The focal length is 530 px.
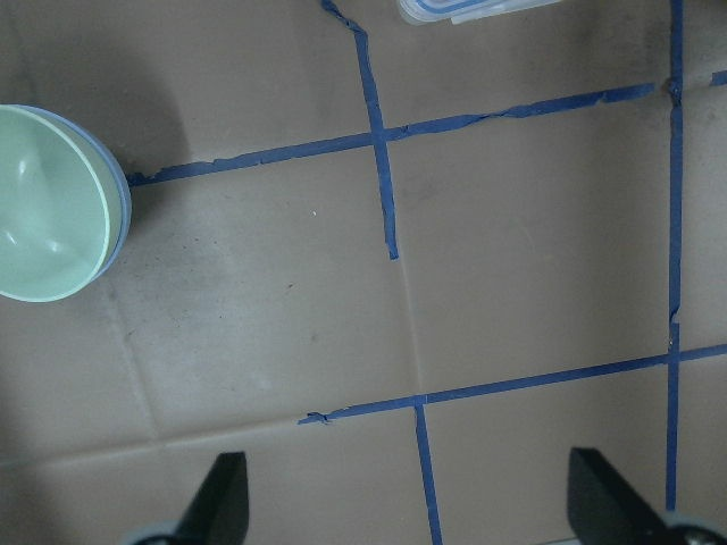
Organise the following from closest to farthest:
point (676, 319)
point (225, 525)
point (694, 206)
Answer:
1. point (225, 525)
2. point (694, 206)
3. point (676, 319)

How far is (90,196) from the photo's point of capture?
0.404m

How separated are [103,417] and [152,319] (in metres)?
0.110

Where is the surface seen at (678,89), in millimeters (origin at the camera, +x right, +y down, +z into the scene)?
(242, -141, 410)

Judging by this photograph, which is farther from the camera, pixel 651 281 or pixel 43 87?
pixel 651 281

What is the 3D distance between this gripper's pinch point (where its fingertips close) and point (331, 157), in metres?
0.300

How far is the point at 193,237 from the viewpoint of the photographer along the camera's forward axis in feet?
1.418

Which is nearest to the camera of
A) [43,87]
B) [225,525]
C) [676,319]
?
[225,525]

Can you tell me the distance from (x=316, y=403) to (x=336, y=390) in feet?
0.077

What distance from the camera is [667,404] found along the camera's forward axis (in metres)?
0.493

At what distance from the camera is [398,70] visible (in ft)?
1.311

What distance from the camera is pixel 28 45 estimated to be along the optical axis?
15.23 inches

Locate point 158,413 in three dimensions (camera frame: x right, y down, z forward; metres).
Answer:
(-0.193, 0.132, 0.479)

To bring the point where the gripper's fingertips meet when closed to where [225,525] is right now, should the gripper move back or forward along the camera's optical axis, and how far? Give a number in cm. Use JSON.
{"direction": "back", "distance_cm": 3.7}

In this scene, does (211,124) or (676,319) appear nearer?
(211,124)

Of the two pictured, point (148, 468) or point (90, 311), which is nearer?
point (90, 311)

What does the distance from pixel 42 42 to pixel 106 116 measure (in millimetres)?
66

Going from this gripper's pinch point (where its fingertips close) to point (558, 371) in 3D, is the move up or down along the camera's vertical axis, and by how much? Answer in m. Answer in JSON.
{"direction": "down", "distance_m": 0.034}

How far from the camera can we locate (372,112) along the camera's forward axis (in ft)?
1.339

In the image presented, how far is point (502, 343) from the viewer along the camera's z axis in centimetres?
46.9

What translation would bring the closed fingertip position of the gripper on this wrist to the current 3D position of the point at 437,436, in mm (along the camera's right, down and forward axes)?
(53, 98, 335)

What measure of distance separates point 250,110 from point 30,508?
1.435 ft

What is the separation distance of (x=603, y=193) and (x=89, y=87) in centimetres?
41.3

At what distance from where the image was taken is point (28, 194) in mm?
406

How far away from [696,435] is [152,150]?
0.556 metres

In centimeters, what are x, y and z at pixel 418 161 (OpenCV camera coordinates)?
(3.8, -8.6, 42.0)

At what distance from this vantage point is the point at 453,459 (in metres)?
0.503
